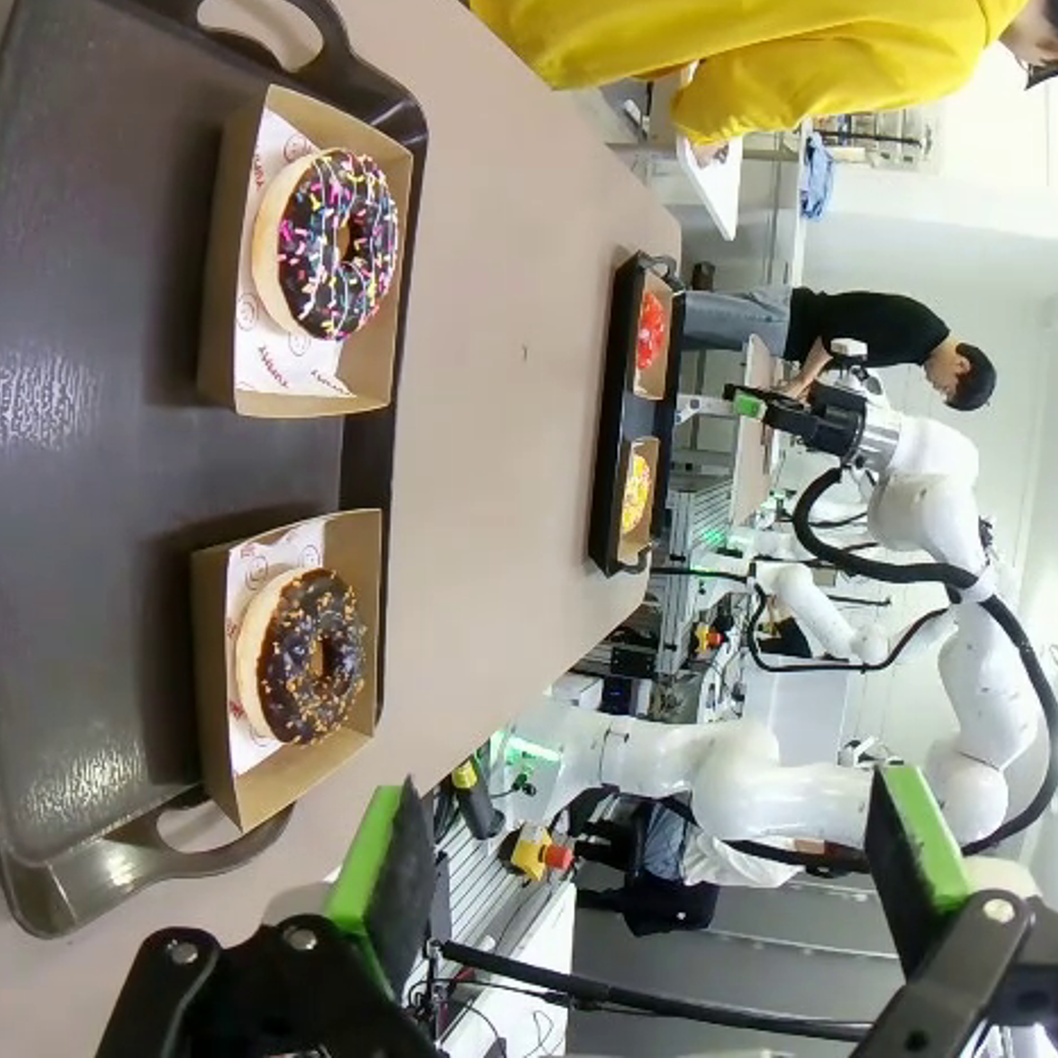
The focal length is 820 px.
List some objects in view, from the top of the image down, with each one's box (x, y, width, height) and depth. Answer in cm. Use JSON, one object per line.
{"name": "brown cardboard box", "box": [198, 86, 215, 332], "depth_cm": 42.3}
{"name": "chocolate donut with sprinkles", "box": [252, 150, 148, 191], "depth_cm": 34.8}
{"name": "black serving tray", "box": [588, 252, 98, 325], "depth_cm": 94.4}
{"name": "brown cardboard box", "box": [631, 272, 43, 130], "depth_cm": 102.9}
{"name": "brown cardboard box", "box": [618, 438, 43, 127], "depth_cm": 103.4}
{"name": "yellow donut", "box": [622, 454, 30, 80], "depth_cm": 101.6}
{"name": "brown cardboard box", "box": [191, 511, 190, 320], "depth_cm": 43.8}
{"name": "chocolate donut with sprinkles", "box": [236, 568, 132, 177], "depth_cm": 38.2}

